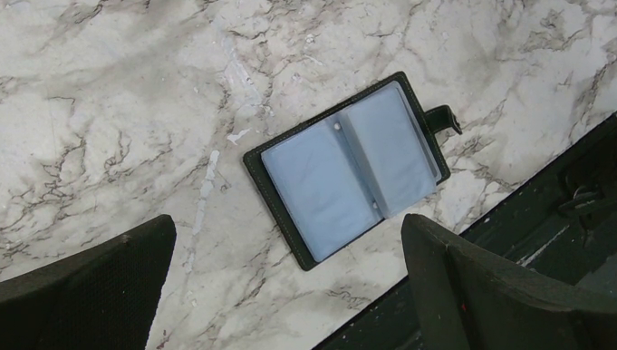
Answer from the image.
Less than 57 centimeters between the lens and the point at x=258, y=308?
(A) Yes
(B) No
(A)
